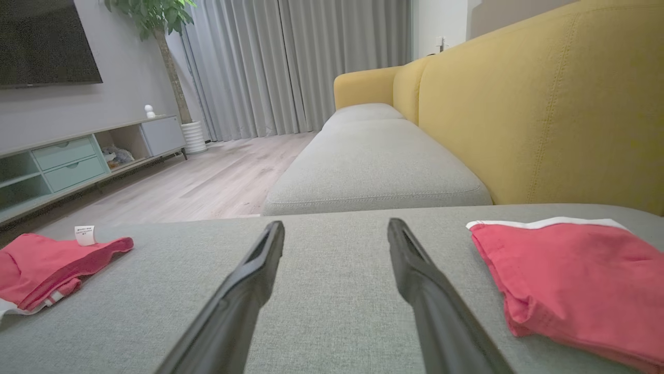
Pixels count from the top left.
From the lens, the surface at x=426, y=16 is about 2.279 m away.
The camera is separated from the surface at x=590, y=269 by 0.202 m.
The scene depth at the surface at x=118, y=291 is 0.304 m.
Along the optical axis, the surface at x=121, y=167 is offset behind the surface at x=461, y=26 by 0.652 m.
Of the two, the surface at x=448, y=348 and the surface at x=437, y=83, the one nearest the camera is the surface at x=448, y=348.
From the surface at x=461, y=26 to the surface at x=437, y=83 it is 0.806 m.
